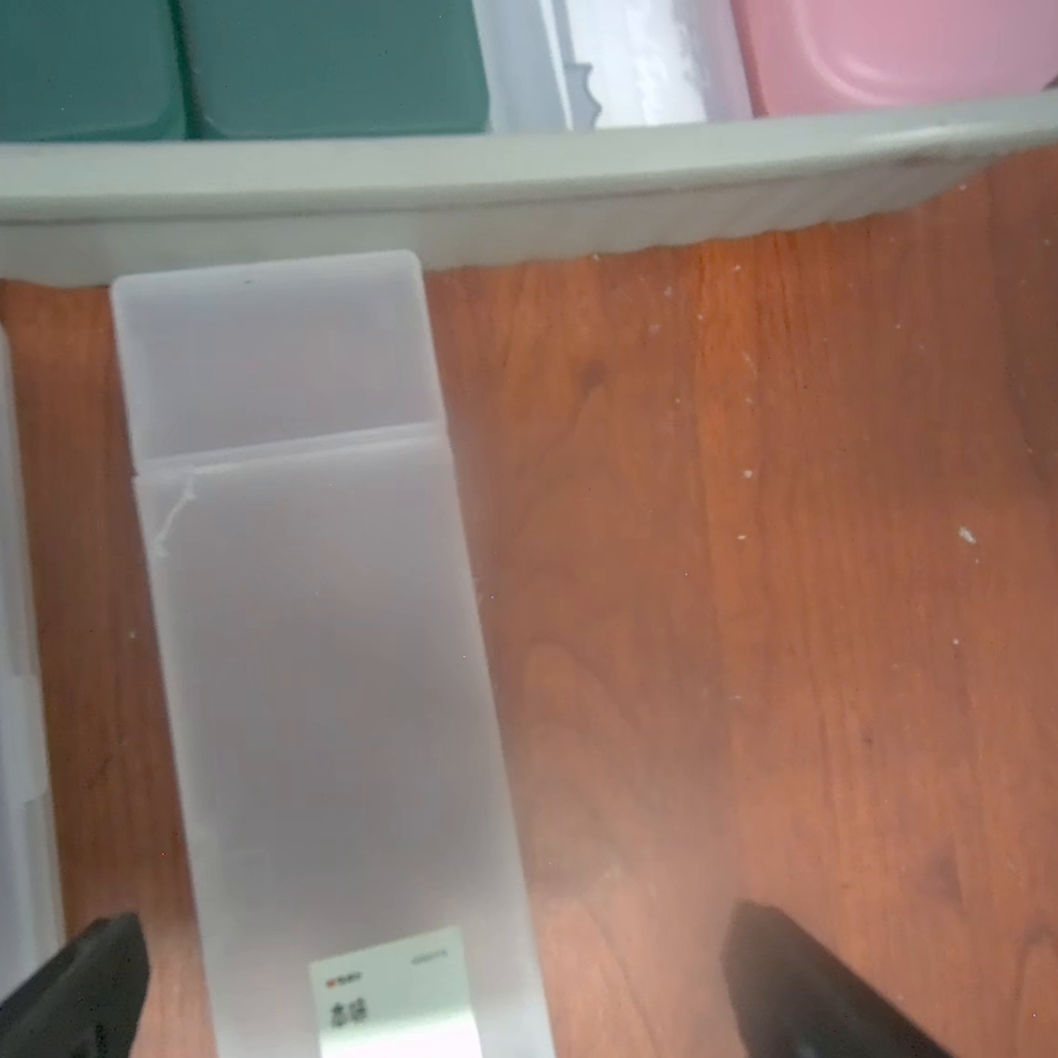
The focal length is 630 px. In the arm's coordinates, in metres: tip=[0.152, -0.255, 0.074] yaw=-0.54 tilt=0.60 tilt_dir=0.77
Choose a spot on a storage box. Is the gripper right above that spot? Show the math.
Storage box: pixel (35, 212)
Spot straight below the gripper: (403, 829)
Offset right in the image: about -0.066 m
Offset up in the image: about 0.108 m
Image right, in the arm's axes = (cos(yaw), sin(yaw)) = (cos(-0.54), sin(-0.54)) = (0.858, -0.514)
Image up, in the arm's axes = (-sin(yaw), cos(yaw)) = (0.514, 0.858)
Move = offset right * image right + offset up * image up = -0.066 * (0.858, -0.514) + 0.108 * (0.514, 0.858) = (-0.001, 0.127) m
Goal = tip + move = (0.152, -0.255) + (-0.001, 0.127) = (0.151, -0.128) m
Length of the move = sqrt((-0.001)^2 + 0.127^2) = 0.127 m
Lined up (within 0.02 m)? 0.127 >= 0.02, so no
